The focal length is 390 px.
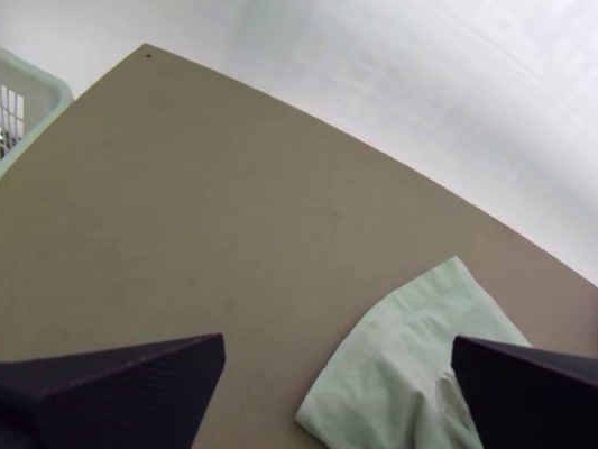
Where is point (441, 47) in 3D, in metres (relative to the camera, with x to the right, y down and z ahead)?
(0.184, -0.240, 0.454)

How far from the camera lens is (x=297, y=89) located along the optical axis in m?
0.552

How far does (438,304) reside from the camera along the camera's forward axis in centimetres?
38.2

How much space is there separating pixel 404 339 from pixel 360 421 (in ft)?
0.330

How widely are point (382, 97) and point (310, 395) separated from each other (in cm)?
42.1

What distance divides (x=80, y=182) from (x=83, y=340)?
15.1 cm

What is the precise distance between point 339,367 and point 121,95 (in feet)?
1.226

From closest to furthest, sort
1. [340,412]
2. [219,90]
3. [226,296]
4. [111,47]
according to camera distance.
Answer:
[340,412] < [226,296] < [219,90] < [111,47]

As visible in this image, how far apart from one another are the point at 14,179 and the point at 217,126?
0.763 feet

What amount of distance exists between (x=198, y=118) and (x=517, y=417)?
0.427 m

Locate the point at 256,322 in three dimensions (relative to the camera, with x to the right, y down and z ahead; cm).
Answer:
(-3.7, 8.2, 31.6)

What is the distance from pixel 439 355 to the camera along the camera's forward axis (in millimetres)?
352

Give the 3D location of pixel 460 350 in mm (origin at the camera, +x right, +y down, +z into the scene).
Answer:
(44, 34, 95)

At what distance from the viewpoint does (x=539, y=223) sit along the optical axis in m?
0.623

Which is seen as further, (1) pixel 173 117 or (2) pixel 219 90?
(2) pixel 219 90

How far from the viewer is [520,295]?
471 mm

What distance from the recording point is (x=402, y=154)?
1.945ft

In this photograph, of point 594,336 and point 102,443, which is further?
point 594,336

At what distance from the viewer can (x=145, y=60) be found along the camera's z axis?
0.451m

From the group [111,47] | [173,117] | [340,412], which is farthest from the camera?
[111,47]

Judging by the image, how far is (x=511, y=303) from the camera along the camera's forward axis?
17.86 inches

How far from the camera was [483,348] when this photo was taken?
8.3 centimetres

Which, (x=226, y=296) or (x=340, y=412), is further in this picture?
(x=226, y=296)
